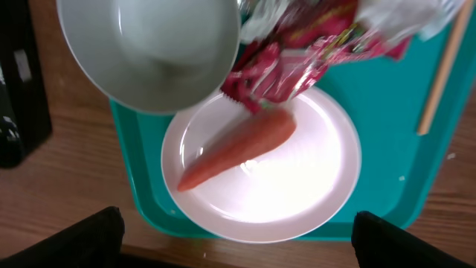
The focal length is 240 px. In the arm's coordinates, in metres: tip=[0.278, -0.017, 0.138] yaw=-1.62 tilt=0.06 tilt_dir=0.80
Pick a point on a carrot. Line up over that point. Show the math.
Carrot: pixel (263, 132)
Spot straight below the gripper: (245, 110)
Gap right in the image ≈ 0.016 m
Gap up in the image ≈ -0.011 m
Image right, in the arm's axes = (cos(yaw), sin(yaw)) = (cos(-1.62), sin(-1.62)) = (-0.049, -0.999)
Image up, in the arm's axes = (-sin(yaw), cos(yaw)) = (0.999, -0.049)
Move = gap right * image right + gap up * image up = 0.016 * (-0.049, -0.999) + (-0.011) * (0.999, -0.049) = (-0.012, -0.015) m
Target = tip + move = (0.278, -0.017) + (-0.012, -0.015) = (0.266, -0.032) m
Distance to move = sqrt((-0.012)^2 + (-0.015)^2) = 0.019 m
Lined up before moving (within 0.02 m)? 0.019 < 0.02, so yes
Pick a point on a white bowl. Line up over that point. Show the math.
White bowl: pixel (154, 47)
Spot straight below the gripper: (245, 110)
Gap right in the image ≈ -0.078 m
Gap up in the image ≈ 0.054 m
Image right, in the arm's axes = (cos(yaw), sin(yaw)) = (cos(-1.62), sin(-1.62)) = (-0.049, -0.999)
Image up, in the arm's axes = (-sin(yaw), cos(yaw)) = (0.999, -0.049)
Move = gap right * image right + gap up * image up = -0.078 * (-0.049, -0.999) + 0.054 * (0.999, -0.049) = (0.058, 0.075) m
Target = tip + move = (0.278, -0.017) + (0.058, 0.075) = (0.336, 0.058) m
Distance to move = sqrt(0.058^2 + 0.075^2) = 0.095 m
Lined up before moving (within 0.02 m)? 0.095 >= 0.02, so no
